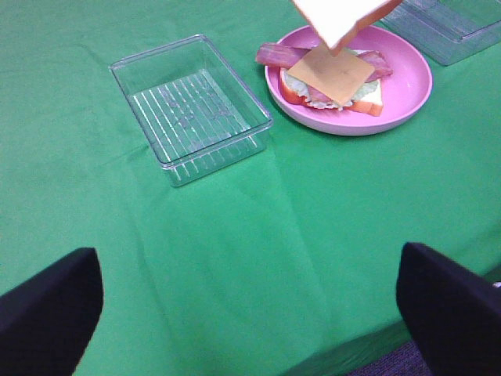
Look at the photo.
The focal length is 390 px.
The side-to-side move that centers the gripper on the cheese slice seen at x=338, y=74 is 11.7 centimeters right.
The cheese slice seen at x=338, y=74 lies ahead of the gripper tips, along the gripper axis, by 39.1 centimeters.
